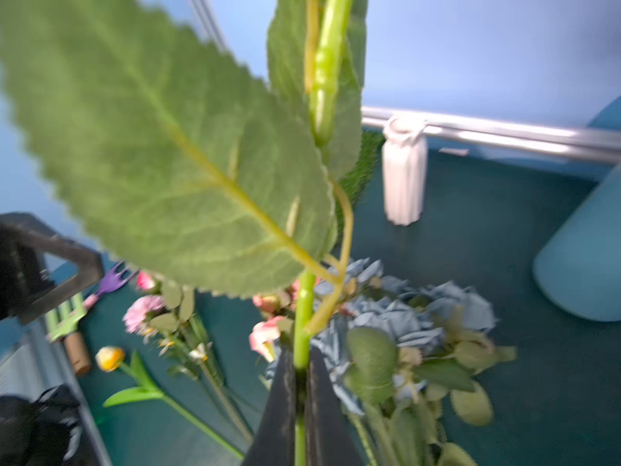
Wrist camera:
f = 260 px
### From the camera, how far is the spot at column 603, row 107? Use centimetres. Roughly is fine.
I'd estimate 37 cm.

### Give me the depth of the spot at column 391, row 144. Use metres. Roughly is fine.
I'd say 0.37 m.

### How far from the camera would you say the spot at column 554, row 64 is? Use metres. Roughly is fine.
0.36 m or so.

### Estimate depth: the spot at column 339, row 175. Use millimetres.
About 83 mm from the camera.

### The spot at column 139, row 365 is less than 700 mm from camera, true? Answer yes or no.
yes

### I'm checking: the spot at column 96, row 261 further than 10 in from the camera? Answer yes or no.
no

